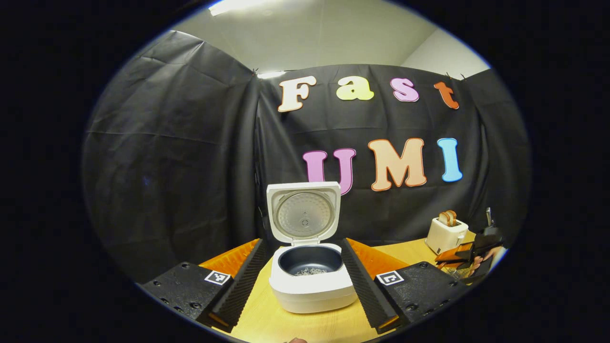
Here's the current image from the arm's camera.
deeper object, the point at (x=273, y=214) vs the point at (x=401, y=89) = point at (x=401, y=89)
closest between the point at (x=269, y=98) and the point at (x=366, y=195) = point at (x=366, y=195)
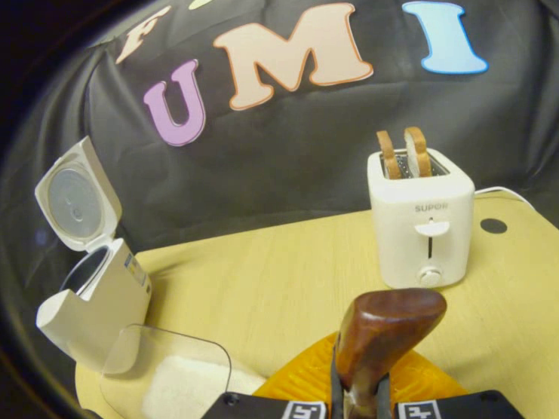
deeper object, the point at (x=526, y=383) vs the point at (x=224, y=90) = point at (x=224, y=90)
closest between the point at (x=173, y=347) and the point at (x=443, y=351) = point at (x=443, y=351)
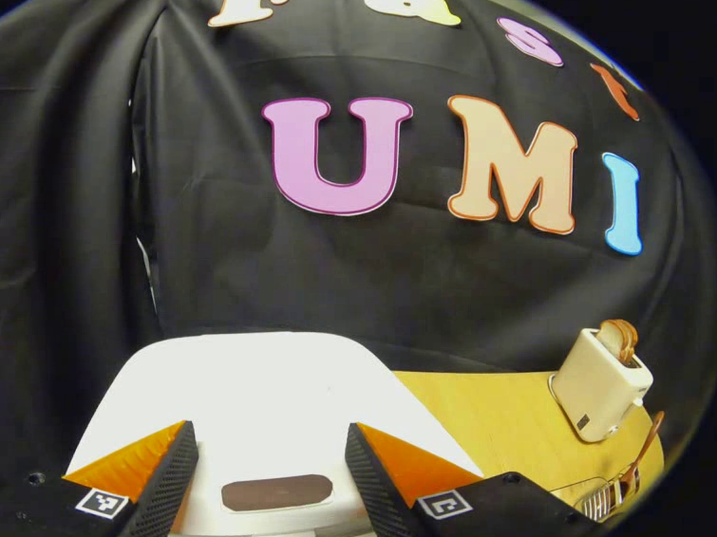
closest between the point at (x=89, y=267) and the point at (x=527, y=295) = point at (x=89, y=267)
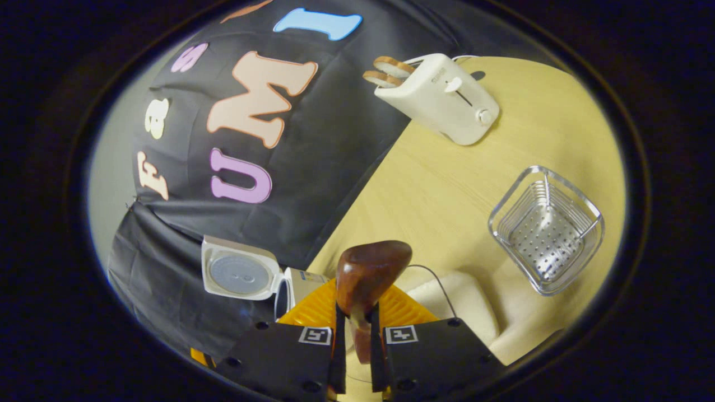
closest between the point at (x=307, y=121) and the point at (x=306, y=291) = point at (x=306, y=291)
